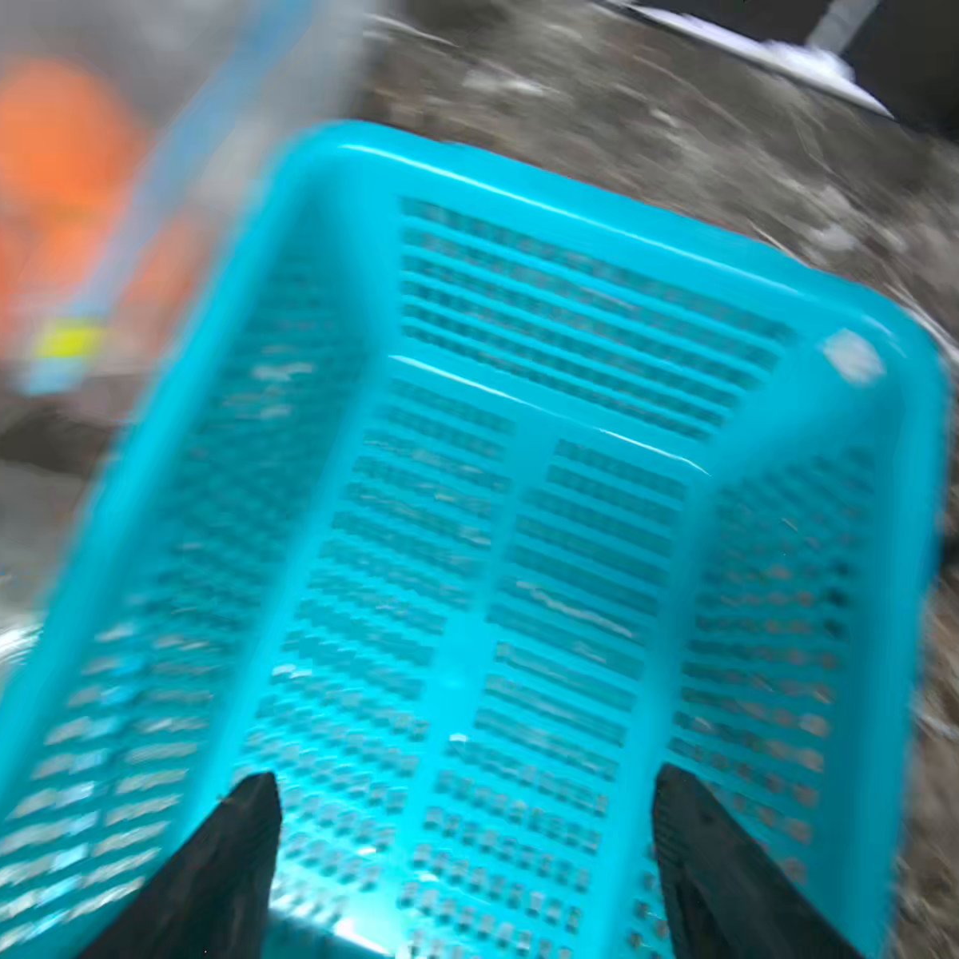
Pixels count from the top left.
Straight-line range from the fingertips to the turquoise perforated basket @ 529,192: 20.1 cm.
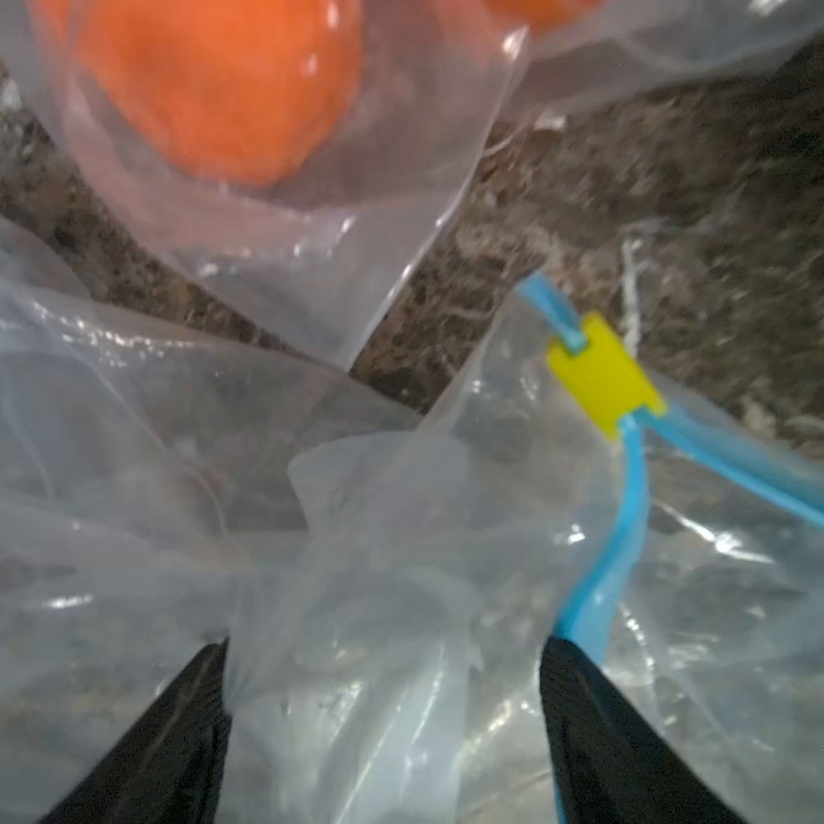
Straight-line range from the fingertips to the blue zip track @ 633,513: 7.8 cm.
